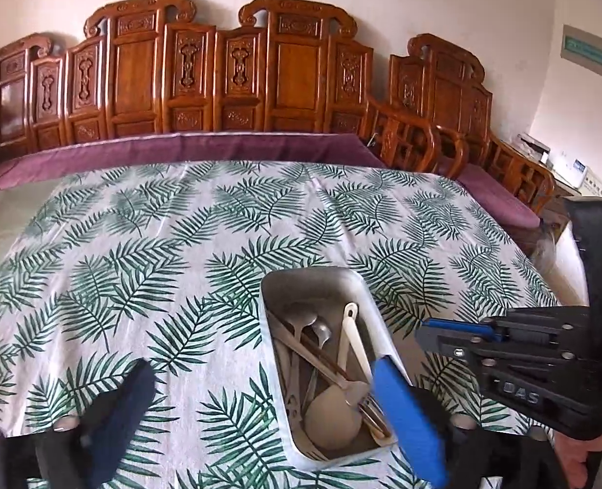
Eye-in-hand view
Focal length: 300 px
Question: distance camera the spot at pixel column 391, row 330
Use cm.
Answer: 36.1

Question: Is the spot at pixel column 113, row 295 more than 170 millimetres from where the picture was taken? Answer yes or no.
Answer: Yes.

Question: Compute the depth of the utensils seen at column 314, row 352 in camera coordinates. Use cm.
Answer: 30.4

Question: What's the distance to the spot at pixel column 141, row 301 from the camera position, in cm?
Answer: 33.2

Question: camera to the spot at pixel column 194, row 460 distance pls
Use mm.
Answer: 203

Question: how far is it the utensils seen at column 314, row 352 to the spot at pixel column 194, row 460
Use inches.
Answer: 6.5

